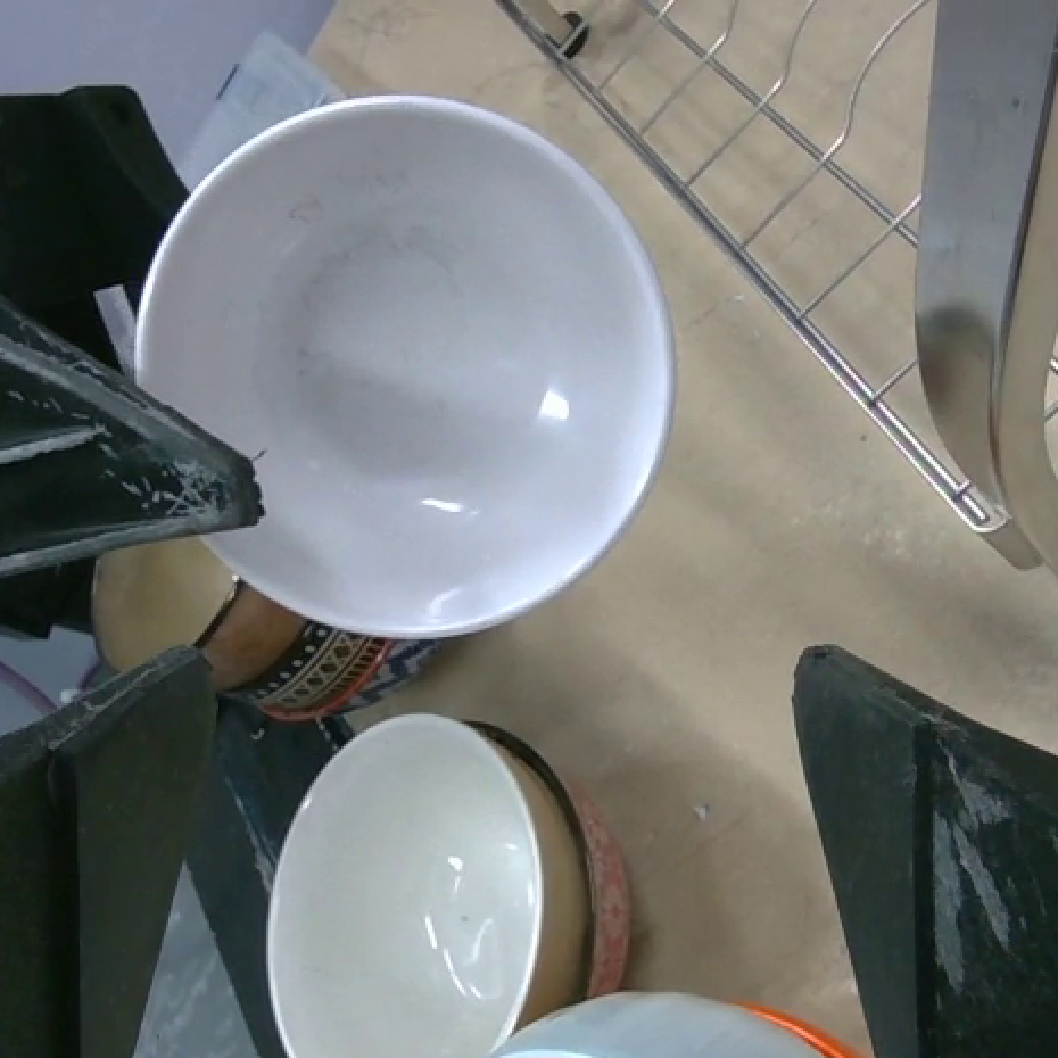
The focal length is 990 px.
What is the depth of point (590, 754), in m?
0.351
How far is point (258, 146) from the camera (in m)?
0.186
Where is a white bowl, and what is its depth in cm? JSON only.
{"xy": [406, 324], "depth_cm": 22.3}
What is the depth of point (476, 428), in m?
0.230
